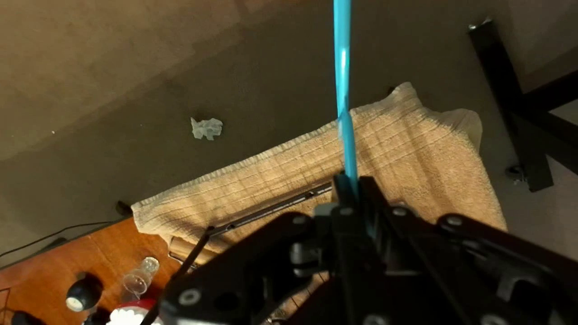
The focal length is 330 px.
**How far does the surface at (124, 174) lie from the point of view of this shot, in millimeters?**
Approximately 1524 millimeters.

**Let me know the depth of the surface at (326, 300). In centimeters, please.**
Approximately 8.6 centimeters.

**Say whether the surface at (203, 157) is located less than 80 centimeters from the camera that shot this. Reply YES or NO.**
NO.

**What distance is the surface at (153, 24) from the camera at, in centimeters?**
Approximately 125.8 centimeters.

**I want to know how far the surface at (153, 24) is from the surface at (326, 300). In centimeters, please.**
Approximately 140.5 centimeters.

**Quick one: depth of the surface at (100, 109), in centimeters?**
Approximately 142.6 centimeters.

